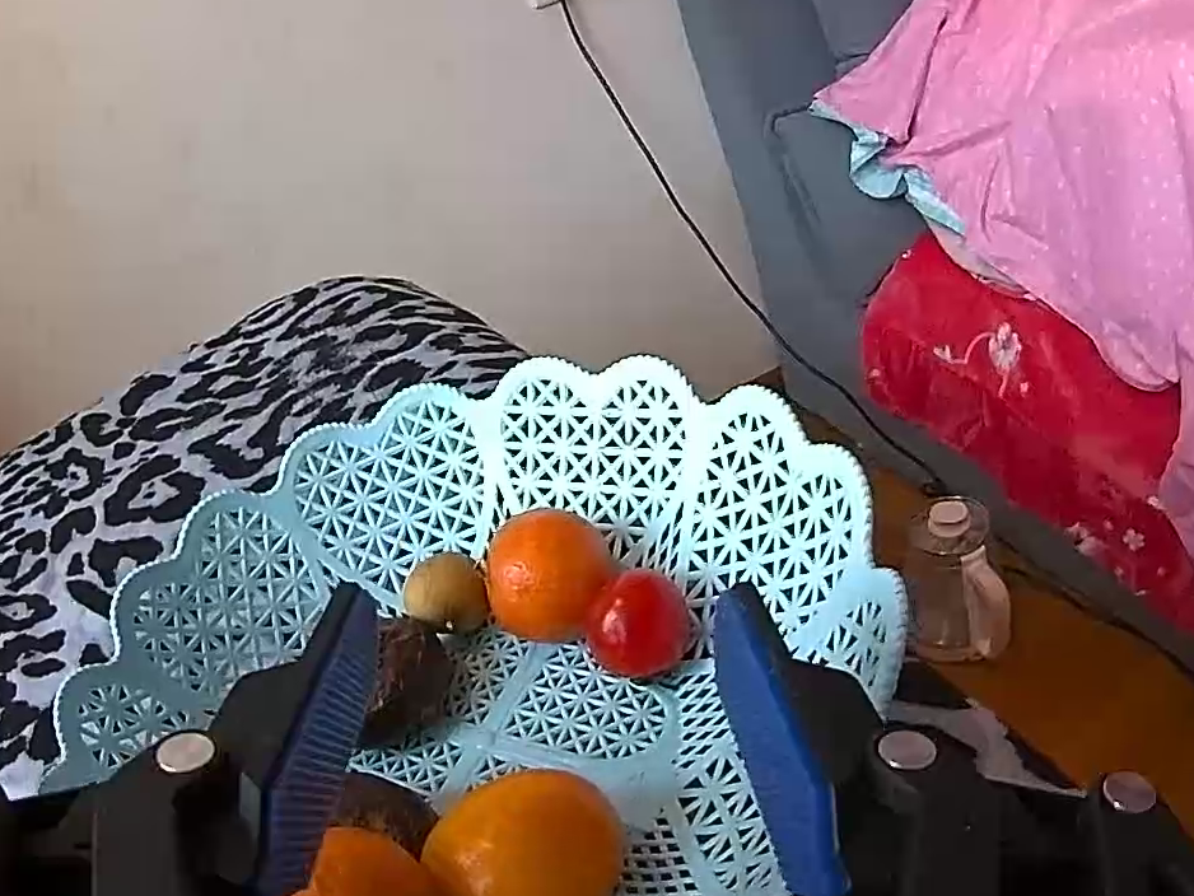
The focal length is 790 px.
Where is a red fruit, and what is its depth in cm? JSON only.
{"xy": [643, 625], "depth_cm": 19.4}
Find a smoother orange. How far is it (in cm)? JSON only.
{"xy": [522, 861], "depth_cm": 13.4}
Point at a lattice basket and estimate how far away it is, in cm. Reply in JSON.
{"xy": [721, 493], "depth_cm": 21.5}
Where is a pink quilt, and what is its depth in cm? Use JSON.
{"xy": [1158, 97], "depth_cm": 54.1}
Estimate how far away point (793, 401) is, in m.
1.469
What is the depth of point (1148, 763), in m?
0.627
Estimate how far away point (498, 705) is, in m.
0.210
